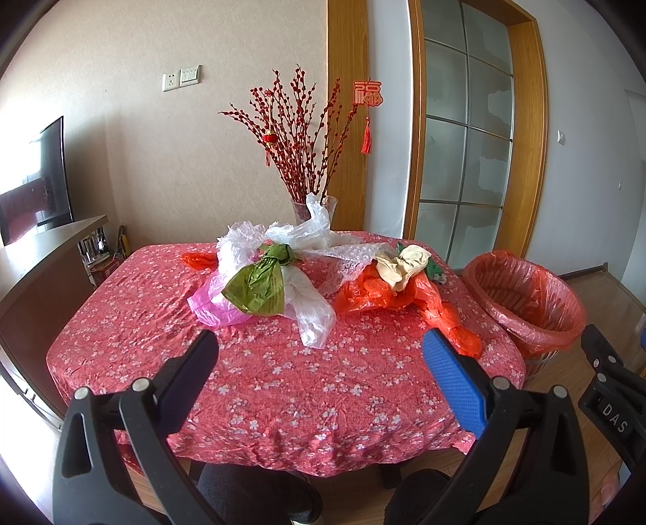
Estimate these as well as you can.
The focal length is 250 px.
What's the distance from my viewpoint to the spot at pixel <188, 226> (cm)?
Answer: 98.9
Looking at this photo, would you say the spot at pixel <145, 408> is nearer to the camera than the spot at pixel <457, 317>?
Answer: Yes.
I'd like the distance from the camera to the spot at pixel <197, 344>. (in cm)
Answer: 8.8
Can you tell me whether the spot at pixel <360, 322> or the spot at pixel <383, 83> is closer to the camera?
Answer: spot at pixel <360, 322>
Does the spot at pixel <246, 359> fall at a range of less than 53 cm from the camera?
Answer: Yes.
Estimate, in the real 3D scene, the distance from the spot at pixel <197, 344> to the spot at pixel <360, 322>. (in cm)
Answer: 24.9
